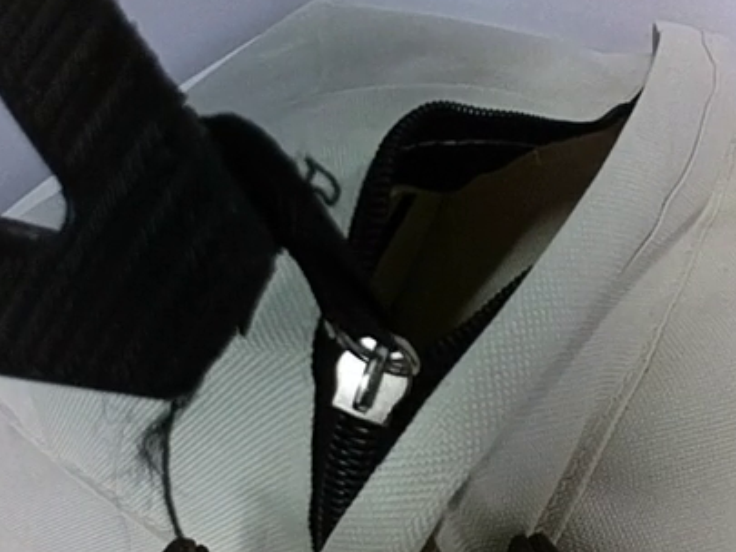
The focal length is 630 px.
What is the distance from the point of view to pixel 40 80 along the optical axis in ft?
0.116

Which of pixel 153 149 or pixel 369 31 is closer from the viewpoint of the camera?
pixel 153 149

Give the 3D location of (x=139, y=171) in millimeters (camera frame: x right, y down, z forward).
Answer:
(-16, -7, 40)

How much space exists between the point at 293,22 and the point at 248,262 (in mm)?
646

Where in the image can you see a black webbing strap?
(69, 177)

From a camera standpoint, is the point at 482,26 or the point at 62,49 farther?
the point at 482,26

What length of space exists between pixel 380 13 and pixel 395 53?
100mm

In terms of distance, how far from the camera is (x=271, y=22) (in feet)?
2.135

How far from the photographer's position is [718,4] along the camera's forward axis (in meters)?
0.418

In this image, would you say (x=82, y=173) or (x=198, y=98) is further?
(x=198, y=98)

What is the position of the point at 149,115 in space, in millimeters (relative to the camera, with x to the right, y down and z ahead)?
(-15, -11, 40)

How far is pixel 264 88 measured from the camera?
52.9 cm

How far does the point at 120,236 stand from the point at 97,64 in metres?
0.012

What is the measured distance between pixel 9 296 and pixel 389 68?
0.519 metres

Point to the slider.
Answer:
[375, 367]

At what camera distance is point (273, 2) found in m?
0.640

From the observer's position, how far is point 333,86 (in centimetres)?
51.0

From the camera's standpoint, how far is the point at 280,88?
525 millimetres

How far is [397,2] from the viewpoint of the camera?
630mm
